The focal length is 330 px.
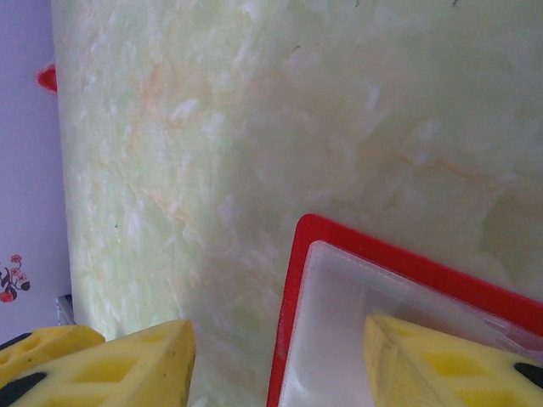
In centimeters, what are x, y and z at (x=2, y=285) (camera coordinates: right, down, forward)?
(-37.9, 11.5, 46.2)

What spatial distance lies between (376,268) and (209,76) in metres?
0.114

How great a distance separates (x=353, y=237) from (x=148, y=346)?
0.215ft

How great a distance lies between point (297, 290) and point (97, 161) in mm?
249

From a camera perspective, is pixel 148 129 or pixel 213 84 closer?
pixel 213 84

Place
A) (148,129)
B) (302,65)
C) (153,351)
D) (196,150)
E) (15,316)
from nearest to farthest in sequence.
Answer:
(153,351) → (302,65) → (196,150) → (148,129) → (15,316)

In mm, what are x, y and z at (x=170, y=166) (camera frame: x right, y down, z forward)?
(-59, -21, 193)

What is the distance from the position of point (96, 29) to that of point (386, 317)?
299mm

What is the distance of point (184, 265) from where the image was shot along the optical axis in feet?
0.628

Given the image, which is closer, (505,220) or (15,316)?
(505,220)

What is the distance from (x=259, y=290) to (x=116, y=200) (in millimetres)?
176

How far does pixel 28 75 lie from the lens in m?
0.432

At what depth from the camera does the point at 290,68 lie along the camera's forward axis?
0.388ft

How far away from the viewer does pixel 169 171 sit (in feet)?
0.638

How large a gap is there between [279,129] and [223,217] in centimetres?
5.4

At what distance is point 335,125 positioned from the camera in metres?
0.107

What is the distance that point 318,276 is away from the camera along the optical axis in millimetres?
115

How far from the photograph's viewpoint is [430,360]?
7.1 centimetres

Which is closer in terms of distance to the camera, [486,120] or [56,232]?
[486,120]

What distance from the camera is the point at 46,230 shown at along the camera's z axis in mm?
480

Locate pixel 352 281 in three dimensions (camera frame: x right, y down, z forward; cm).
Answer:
(2.6, 2.5, 10.5)

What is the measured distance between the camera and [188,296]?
19.3cm

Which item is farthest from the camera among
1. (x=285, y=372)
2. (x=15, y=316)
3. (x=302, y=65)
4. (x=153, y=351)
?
(x=15, y=316)
